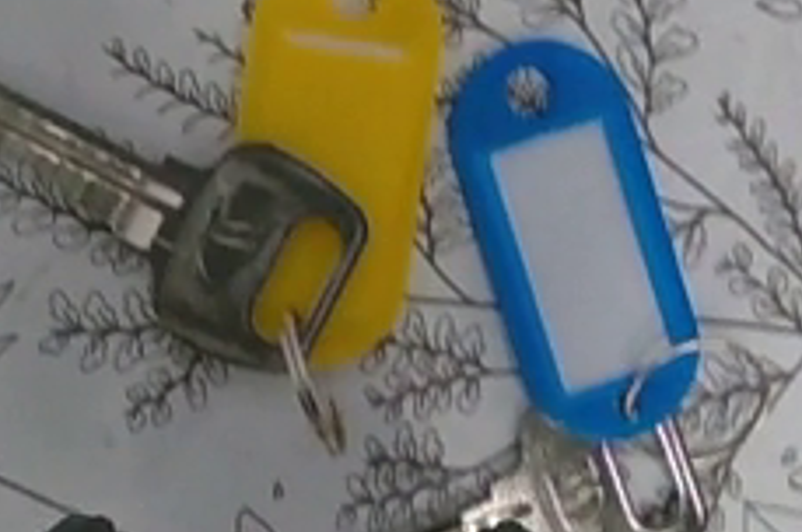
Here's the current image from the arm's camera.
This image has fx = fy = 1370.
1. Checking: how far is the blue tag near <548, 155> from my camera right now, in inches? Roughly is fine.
6 inches
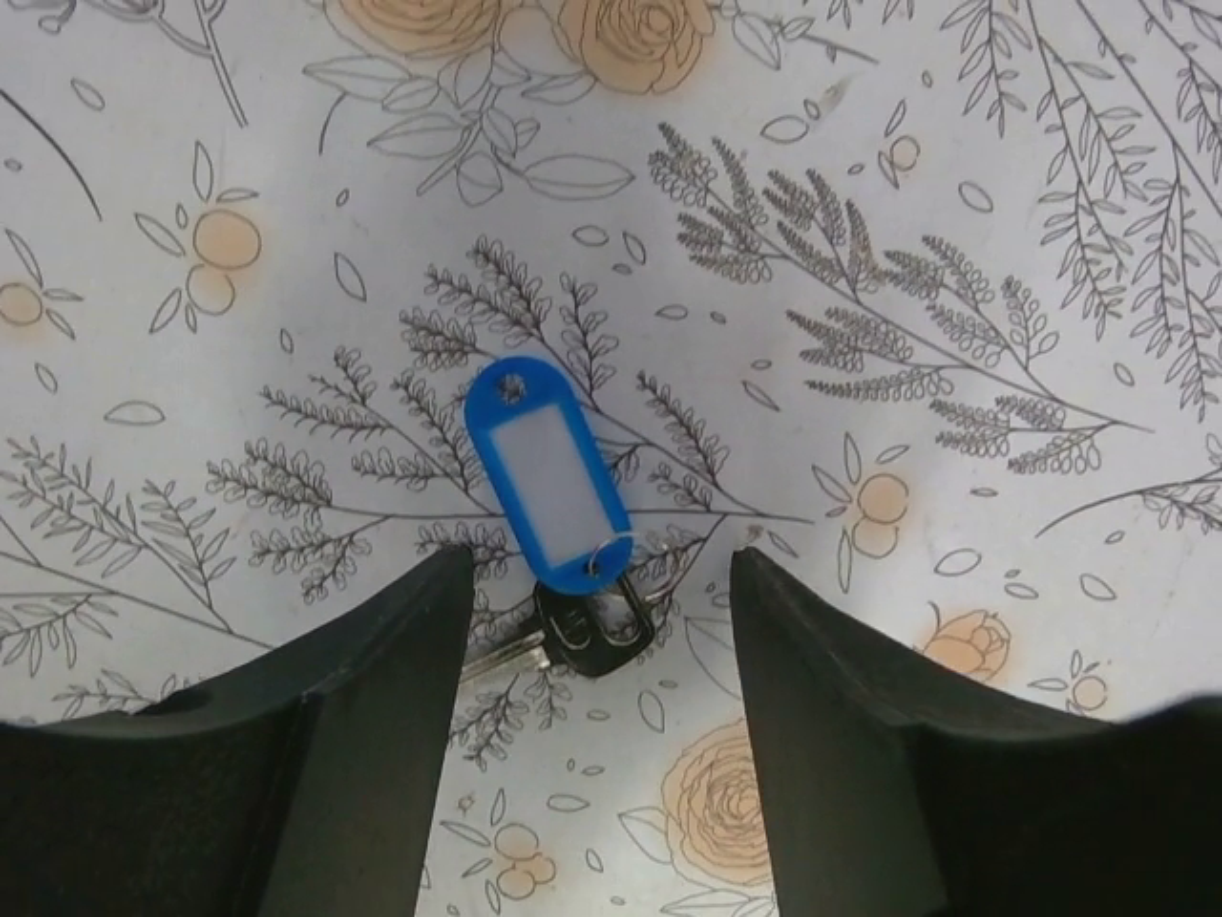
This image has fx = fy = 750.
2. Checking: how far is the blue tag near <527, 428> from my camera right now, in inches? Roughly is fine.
6 inches
